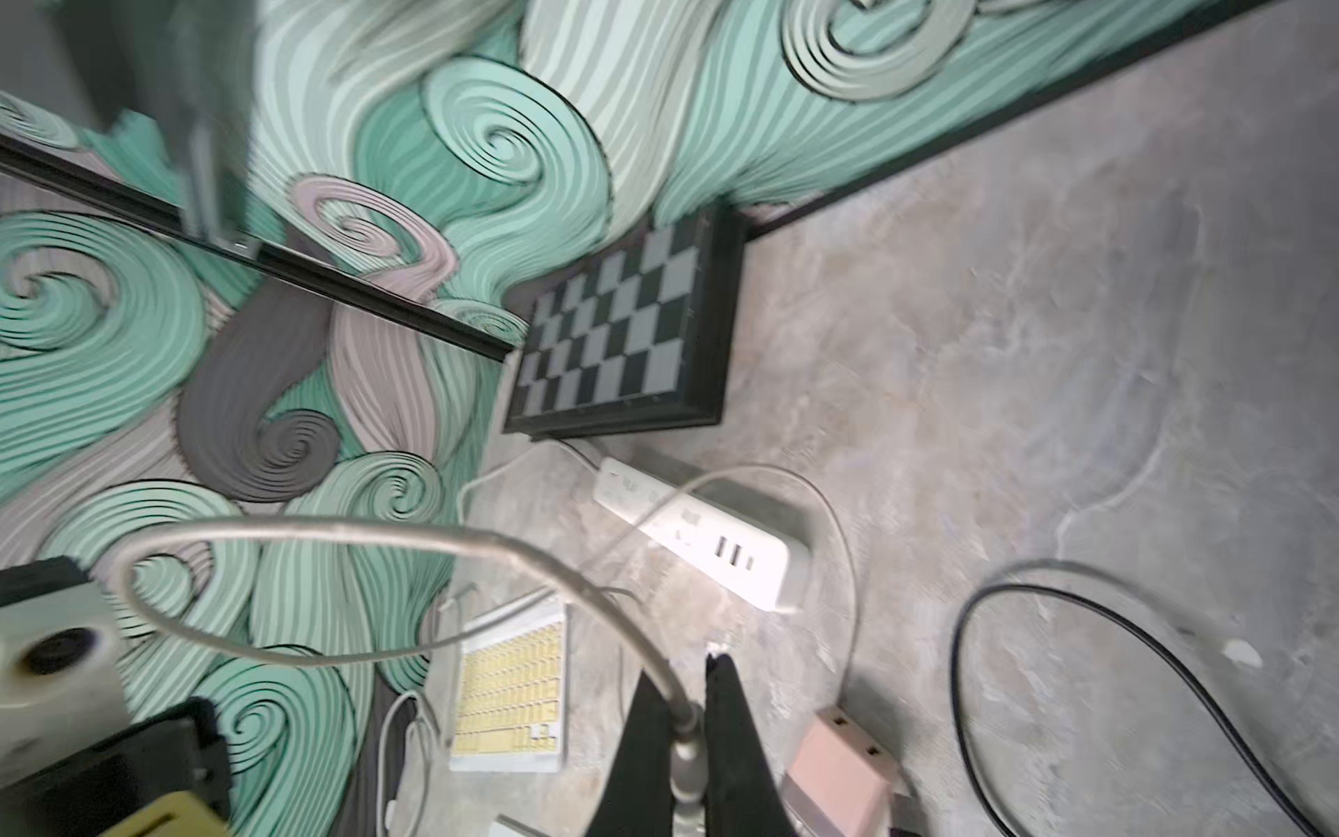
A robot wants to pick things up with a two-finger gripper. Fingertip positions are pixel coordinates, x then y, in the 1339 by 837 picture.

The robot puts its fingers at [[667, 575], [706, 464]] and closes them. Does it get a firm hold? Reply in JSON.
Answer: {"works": true}

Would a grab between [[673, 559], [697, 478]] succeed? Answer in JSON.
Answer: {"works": true}

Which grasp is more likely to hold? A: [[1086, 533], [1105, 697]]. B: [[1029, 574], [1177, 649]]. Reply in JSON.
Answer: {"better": "A", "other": "too_narrow"}

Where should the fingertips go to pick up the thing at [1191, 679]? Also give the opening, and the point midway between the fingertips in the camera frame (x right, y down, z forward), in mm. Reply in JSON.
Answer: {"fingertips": [[1089, 644], [1121, 580]], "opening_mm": 27, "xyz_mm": [168, 74, 187]}

